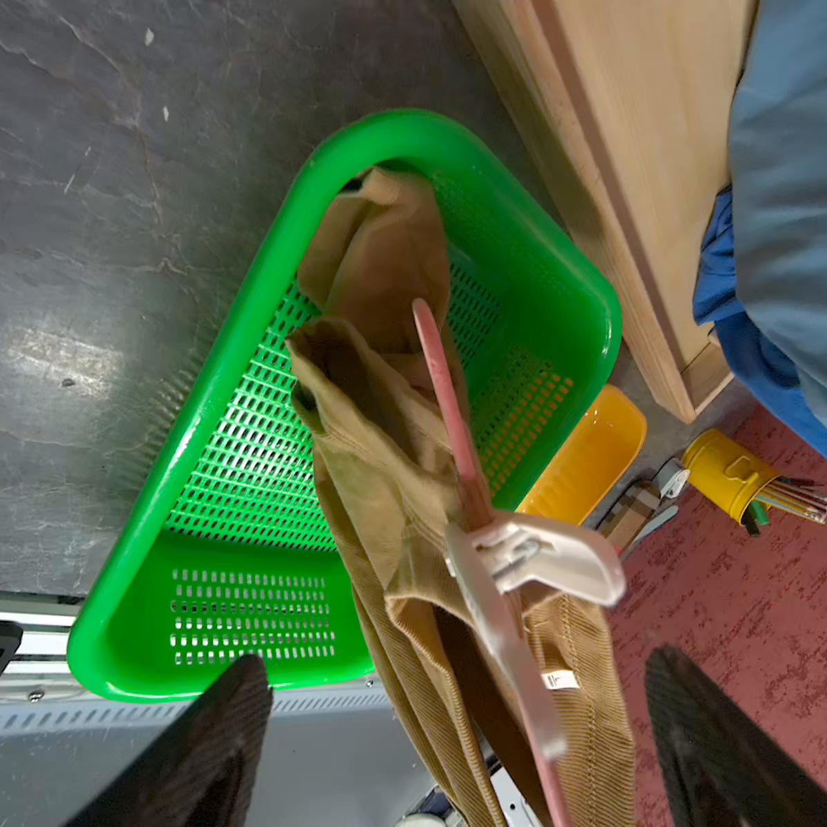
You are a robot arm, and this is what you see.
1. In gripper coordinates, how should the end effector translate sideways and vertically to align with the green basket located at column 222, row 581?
You'd move 0.190 m left and 0.196 m down.
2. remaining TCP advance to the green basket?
That'd be 0.214 m.
